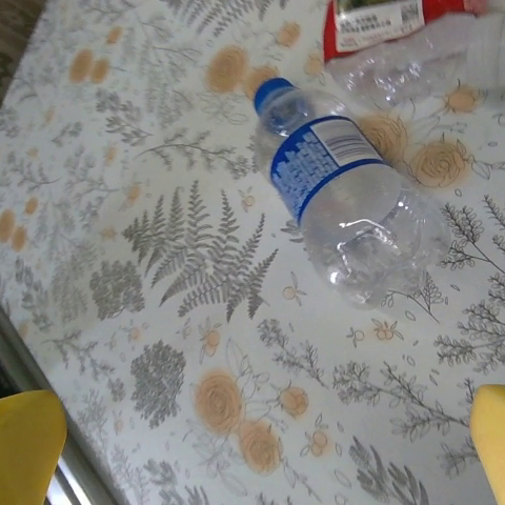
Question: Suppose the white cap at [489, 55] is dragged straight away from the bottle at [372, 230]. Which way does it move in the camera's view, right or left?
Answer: Right

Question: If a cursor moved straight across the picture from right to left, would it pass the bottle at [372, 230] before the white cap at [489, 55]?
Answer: No

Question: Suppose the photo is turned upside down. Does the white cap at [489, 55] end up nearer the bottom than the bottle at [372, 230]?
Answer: Yes

